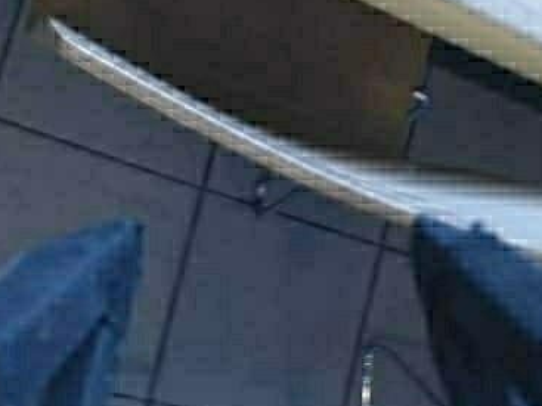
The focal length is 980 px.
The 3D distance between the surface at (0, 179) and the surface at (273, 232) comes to 35 centimeters.
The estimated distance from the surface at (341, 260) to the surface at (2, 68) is 49 centimeters.
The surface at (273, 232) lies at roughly 127 centimeters from the camera.
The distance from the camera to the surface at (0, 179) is 116 centimeters.
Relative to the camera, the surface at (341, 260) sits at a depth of 131 centimeters.
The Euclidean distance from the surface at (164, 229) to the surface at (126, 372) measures 18 centimeters.
